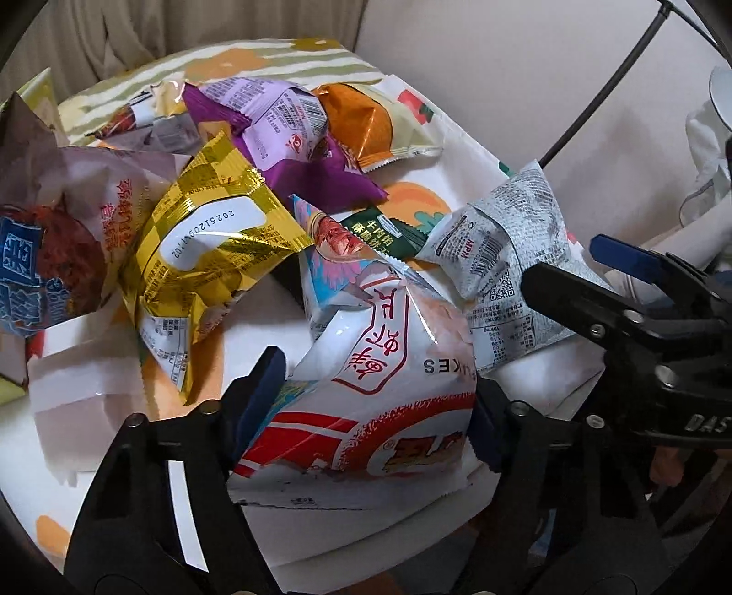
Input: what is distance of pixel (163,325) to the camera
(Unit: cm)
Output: From where the picture was taken, pixel (163,325) is about 9.7 cm away.
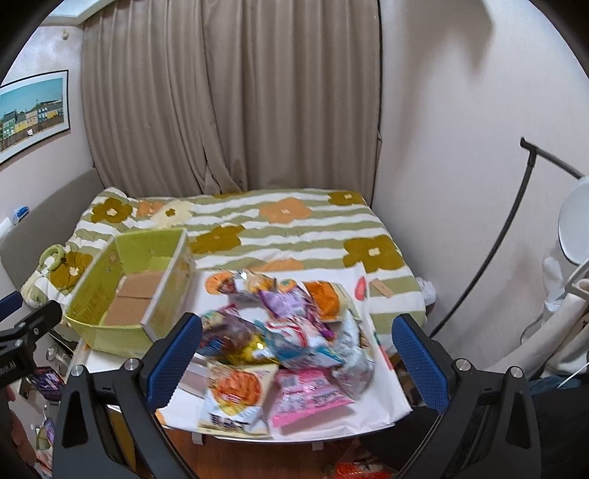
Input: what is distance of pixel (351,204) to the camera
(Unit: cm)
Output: From where the picture was taken, pixel (351,204) is about 128.8 cm away.
